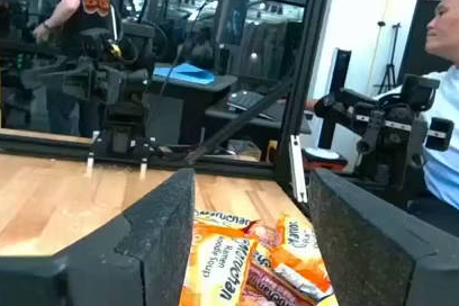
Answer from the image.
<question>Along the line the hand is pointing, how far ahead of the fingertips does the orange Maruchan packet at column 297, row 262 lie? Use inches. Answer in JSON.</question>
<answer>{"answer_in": 8.2}</answer>
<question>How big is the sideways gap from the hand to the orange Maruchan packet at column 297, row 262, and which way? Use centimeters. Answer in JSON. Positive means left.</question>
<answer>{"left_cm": -7.3}</answer>
